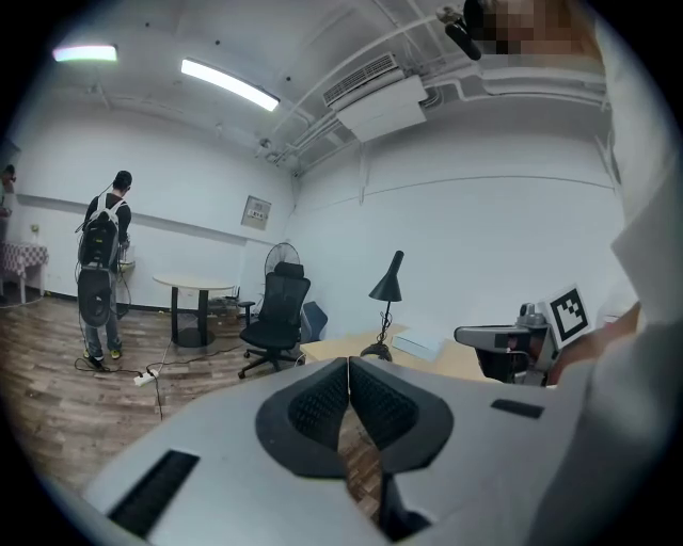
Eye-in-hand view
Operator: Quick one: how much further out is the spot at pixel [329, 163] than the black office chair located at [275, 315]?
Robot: 0.81 m
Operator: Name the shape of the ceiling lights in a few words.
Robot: Long, narrow rectangles
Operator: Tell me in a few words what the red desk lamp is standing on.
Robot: A wooden desk, but the lamp is black
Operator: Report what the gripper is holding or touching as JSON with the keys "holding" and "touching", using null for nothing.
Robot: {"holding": null, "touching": null}
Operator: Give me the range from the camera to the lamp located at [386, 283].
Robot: 0.67 m
